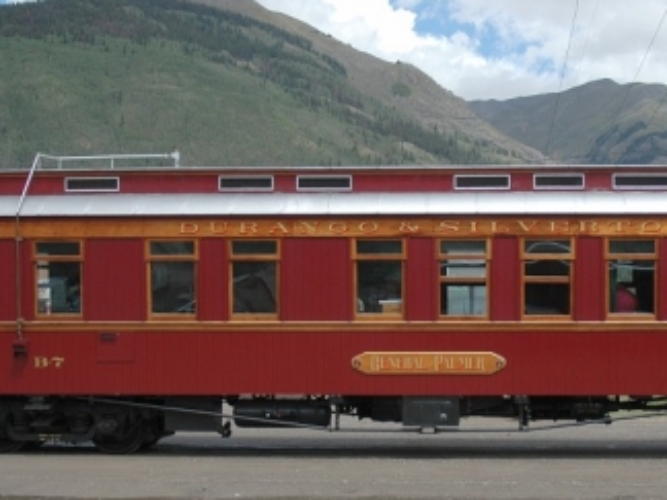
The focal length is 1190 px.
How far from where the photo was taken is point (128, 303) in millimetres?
16601

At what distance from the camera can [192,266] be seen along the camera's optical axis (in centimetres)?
1647

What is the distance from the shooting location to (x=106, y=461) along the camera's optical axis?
51.8 feet

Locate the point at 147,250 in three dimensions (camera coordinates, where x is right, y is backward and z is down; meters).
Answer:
(-2.52, -16.56, 0.00)

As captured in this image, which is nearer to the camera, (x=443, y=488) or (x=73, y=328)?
(x=443, y=488)

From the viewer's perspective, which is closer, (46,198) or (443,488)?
(443,488)

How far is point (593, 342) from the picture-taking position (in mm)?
15602

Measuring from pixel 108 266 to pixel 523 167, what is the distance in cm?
583

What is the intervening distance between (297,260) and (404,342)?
182 cm

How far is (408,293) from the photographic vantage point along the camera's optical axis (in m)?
16.0

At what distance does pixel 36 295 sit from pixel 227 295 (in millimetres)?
2683

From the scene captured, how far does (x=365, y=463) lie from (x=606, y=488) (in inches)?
140

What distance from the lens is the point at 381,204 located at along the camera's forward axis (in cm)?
1618

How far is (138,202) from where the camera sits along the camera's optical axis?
55.1 ft

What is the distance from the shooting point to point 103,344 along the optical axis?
16606 millimetres

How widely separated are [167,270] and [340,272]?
239 cm

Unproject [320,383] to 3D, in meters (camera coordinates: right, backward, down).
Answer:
(-0.18, -16.18, 1.81)

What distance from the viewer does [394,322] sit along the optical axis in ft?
52.5

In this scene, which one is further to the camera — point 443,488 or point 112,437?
point 112,437

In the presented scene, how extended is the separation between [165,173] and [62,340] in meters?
2.67

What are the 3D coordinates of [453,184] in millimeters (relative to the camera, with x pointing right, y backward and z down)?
(1654, -16358, -907)
